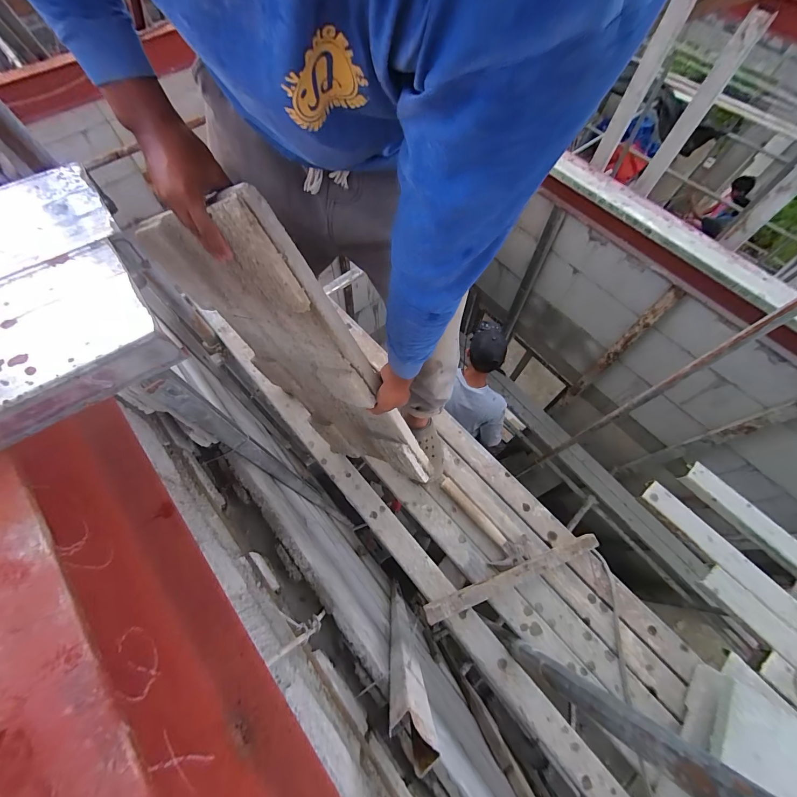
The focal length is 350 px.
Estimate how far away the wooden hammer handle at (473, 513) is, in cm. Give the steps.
Endpoints: (443, 480), (504, 545)
Physical span ≈ 26.9 cm
Span in pixels = sqrt((504 - 443)^2 + (545 - 480)^2) = 89 px
Distance = focal length * physical span / span in pixels = 350 * 26.9 / 89 = 105.8 cm
